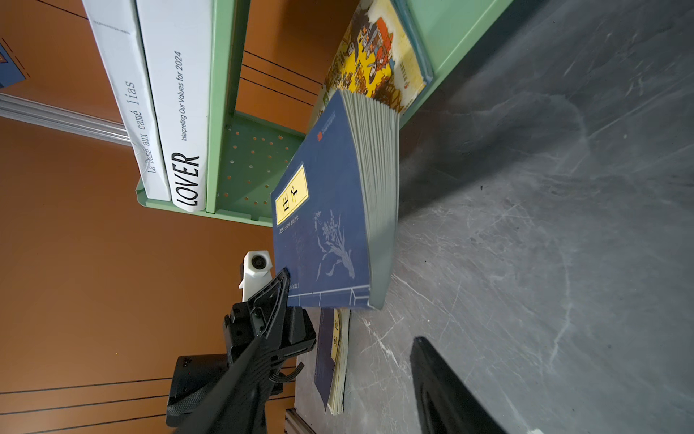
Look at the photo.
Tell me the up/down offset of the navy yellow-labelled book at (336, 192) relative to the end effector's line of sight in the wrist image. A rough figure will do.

2cm up

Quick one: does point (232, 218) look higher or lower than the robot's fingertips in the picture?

higher

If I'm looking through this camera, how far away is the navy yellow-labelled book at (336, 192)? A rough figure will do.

17cm

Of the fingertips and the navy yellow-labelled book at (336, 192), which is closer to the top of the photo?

the navy yellow-labelled book at (336, 192)

